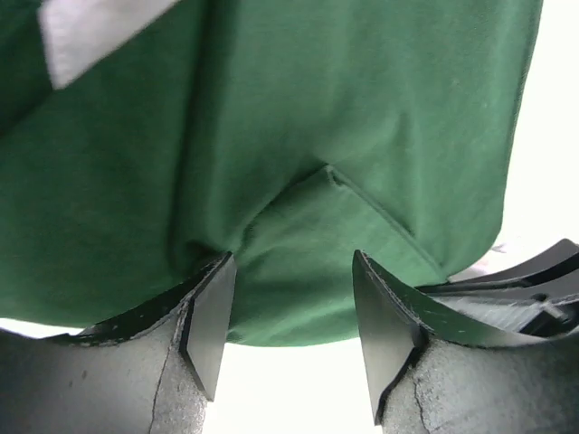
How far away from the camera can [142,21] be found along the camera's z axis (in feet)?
0.333

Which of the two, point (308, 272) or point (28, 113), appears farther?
point (308, 272)

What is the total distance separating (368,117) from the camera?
145 millimetres

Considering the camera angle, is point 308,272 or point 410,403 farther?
point 308,272

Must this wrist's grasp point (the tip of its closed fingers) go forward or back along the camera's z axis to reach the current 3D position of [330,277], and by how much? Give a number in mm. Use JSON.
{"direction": "forward", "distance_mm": 30}

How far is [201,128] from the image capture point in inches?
4.61

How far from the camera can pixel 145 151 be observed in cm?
11.5

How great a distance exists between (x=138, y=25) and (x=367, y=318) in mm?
113

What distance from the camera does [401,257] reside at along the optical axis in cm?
19.9

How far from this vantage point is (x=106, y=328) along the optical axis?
7.5 cm

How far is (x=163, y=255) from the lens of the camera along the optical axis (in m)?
0.135

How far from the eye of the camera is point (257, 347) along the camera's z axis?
192mm

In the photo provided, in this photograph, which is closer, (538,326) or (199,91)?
(199,91)

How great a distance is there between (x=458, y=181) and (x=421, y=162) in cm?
3.6

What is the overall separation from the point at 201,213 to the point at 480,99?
14.2cm

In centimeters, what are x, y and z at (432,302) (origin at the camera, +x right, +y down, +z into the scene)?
(3.6, 2.2, 9.2)

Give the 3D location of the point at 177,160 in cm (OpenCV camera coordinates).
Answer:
(-4.0, -2.0, 12.1)

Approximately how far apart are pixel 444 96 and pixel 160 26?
0.123 m

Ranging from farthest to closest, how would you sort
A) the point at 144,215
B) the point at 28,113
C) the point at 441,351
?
the point at 144,215
the point at 28,113
the point at 441,351

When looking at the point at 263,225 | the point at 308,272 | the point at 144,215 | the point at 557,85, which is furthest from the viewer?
the point at 557,85

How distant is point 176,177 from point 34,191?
0.042m

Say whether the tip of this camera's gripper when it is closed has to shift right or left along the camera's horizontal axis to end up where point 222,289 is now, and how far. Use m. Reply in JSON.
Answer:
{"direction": "left", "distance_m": 0.024}

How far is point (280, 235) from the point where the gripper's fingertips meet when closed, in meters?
0.013

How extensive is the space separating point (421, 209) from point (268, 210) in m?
0.091

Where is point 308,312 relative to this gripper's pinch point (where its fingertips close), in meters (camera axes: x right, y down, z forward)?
(0.008, 0.028, 0.028)

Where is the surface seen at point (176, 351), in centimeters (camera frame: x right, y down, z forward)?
(-2.7, 3.0, 8.1)

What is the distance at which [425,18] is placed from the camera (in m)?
0.139
